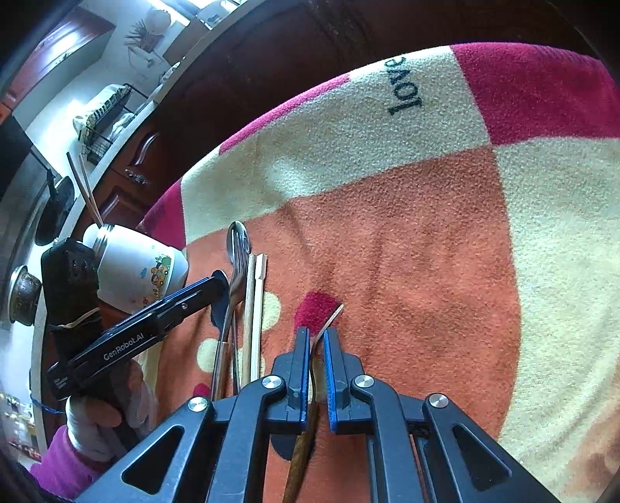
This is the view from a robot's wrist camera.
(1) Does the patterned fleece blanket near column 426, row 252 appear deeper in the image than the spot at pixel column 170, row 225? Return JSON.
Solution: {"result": false}
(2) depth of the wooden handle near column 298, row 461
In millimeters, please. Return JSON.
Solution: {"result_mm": 108}
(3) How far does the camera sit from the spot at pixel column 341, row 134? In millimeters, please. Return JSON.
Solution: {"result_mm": 152}
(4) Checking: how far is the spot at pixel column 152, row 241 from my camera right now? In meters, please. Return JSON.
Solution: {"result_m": 0.245}
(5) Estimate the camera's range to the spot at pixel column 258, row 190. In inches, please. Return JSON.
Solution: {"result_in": 8.2}
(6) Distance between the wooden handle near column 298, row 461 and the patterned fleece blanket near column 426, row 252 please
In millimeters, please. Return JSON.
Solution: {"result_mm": 140}
